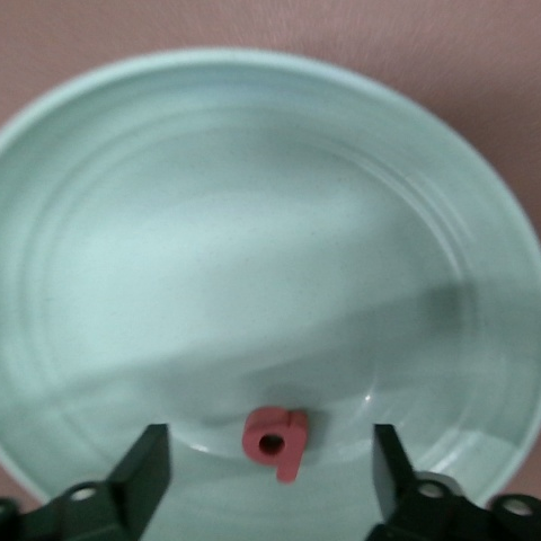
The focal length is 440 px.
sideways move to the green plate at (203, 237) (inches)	0.8 to the left
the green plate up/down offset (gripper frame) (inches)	3.0 up
